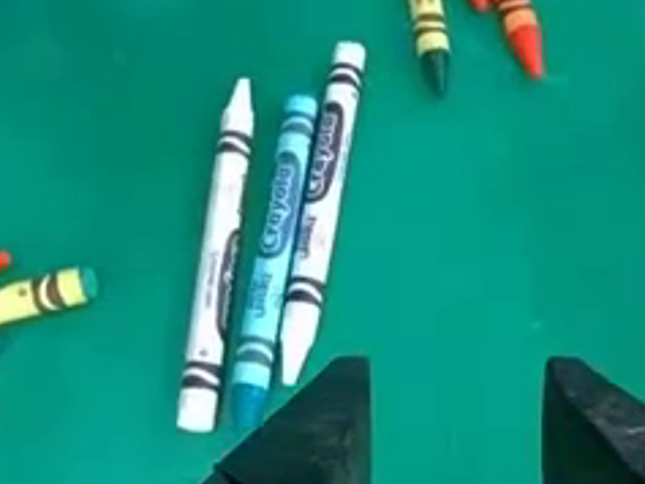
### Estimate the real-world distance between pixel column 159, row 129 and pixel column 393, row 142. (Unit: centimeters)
6.2 centimetres

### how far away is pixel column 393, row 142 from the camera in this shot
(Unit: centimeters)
23.2 centimetres

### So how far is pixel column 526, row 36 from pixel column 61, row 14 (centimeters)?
12.9 centimetres

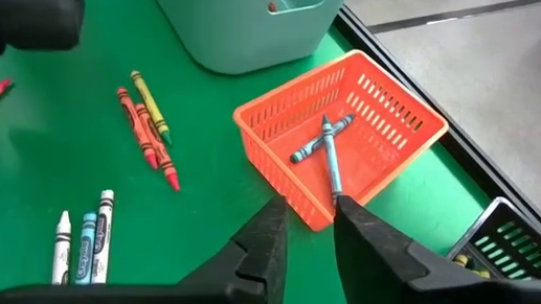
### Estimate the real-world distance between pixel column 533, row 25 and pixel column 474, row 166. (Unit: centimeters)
276.3 centimetres

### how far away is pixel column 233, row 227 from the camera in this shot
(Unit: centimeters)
26.3 centimetres

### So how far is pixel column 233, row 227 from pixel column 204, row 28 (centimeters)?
17.3 centimetres

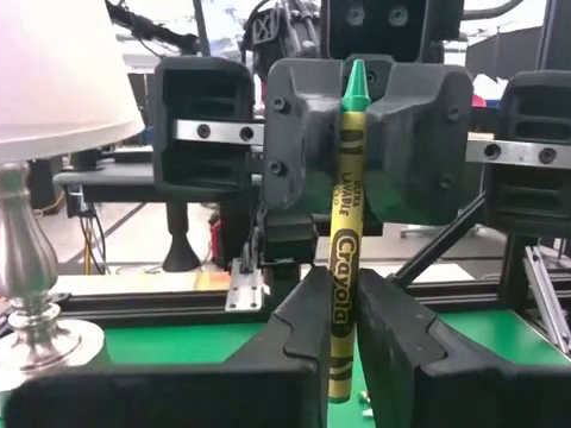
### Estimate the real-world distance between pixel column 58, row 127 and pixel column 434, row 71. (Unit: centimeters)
28.4 centimetres

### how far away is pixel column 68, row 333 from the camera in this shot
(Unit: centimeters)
46.1 centimetres

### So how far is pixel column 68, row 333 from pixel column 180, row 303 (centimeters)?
16.3 centimetres

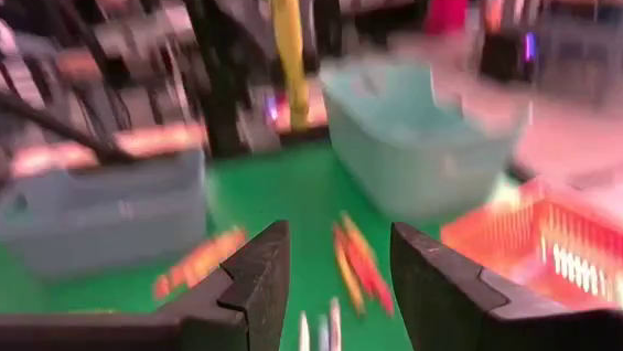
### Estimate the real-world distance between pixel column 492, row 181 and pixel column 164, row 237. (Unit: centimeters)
36.8 centimetres

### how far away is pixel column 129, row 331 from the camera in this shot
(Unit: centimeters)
3.4 centimetres

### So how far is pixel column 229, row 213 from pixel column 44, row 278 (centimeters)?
20.6 centimetres

